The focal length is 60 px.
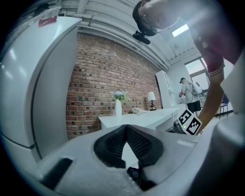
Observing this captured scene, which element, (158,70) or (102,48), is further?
(158,70)

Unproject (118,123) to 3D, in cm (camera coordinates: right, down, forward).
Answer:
(-3.5, 18.0, 37.1)

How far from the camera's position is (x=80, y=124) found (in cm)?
56.3

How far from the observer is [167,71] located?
2.33 meters

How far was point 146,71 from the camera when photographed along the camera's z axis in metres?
1.58

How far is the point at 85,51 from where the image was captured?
2.437 ft

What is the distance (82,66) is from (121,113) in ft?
2.90

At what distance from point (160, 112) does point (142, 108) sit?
420mm

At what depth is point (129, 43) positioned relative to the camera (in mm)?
1237

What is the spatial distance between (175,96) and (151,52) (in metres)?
1.94

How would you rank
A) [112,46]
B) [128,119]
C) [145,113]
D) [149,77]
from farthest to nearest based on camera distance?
[149,77], [112,46], [145,113], [128,119]

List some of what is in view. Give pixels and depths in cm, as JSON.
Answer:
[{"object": "white vase", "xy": [118, 108], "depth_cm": 67.4}, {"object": "lamp", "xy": [152, 98], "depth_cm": 108.5}]

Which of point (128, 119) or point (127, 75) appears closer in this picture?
point (128, 119)

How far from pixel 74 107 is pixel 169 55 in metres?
3.59

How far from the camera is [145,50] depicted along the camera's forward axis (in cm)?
143.7

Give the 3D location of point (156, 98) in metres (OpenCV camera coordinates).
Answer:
(0.934, 0.032, 1.517)

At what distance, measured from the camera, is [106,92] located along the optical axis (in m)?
0.82

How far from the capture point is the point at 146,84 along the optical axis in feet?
4.55
